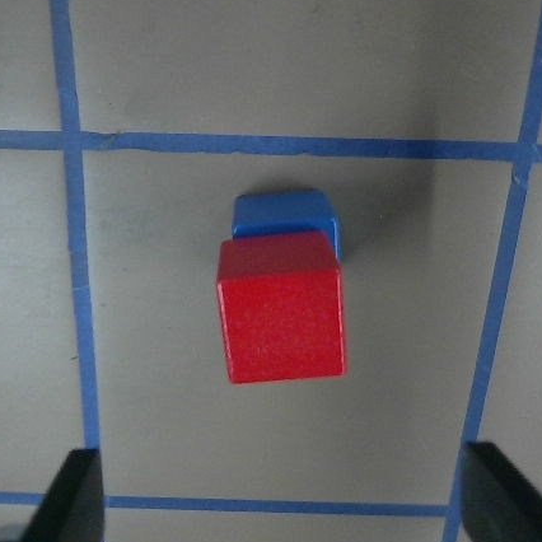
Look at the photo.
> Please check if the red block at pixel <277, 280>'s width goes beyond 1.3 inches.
Yep
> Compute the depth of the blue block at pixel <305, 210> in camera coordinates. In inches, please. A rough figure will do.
11 inches
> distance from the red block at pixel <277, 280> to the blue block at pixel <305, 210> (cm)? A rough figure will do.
6 centimeters
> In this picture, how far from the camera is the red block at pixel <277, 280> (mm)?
231 millimeters
